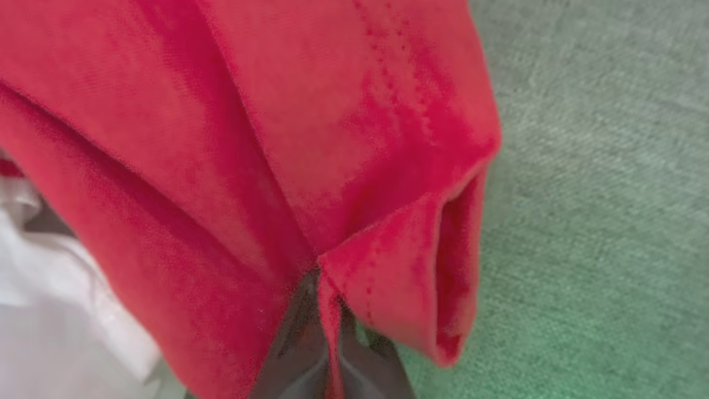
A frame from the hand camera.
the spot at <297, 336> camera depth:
8.0 cm
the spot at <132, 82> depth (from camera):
8.4 cm
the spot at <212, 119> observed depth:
8.7 cm
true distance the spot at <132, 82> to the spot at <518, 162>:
7.0 cm
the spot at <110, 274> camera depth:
8.3 cm
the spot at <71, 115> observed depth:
8.2 cm
